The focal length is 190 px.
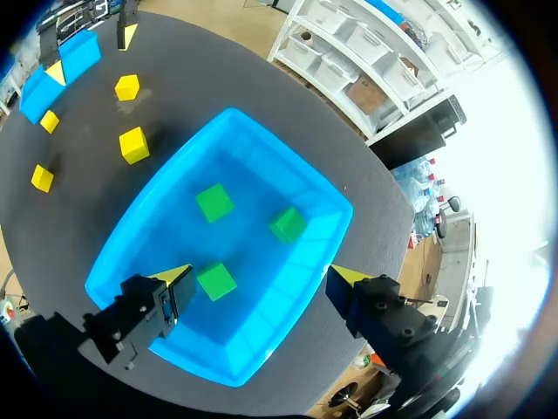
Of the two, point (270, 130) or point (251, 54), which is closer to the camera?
point (270, 130)

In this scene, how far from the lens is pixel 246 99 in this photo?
0.825ft

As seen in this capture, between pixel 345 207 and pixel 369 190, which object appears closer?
pixel 345 207

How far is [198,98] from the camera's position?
228 mm

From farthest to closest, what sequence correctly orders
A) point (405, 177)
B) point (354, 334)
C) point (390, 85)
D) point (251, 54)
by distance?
point (405, 177) → point (390, 85) → point (251, 54) → point (354, 334)

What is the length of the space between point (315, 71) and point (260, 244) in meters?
1.554

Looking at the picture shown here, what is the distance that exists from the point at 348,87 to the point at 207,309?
1.643m

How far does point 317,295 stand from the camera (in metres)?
0.223

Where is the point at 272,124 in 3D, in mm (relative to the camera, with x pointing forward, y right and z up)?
(255, 6, 118)

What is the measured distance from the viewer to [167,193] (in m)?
0.158

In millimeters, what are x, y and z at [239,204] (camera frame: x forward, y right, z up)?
(210, -33, 0)

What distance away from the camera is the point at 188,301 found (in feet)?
0.289

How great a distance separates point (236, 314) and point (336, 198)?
170mm

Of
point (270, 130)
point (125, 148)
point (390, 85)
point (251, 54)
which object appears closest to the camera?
point (125, 148)

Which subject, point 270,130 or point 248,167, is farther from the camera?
point 270,130

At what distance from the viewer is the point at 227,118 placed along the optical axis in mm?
157

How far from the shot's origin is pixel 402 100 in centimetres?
87.6

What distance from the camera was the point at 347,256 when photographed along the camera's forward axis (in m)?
0.250

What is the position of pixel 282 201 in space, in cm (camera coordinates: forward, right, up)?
(22.7, 1.8, 0.4)

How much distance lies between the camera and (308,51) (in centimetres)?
101.8

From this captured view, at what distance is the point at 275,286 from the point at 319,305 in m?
0.086

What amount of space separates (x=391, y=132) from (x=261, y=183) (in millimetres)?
1376

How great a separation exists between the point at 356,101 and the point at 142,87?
1559 millimetres
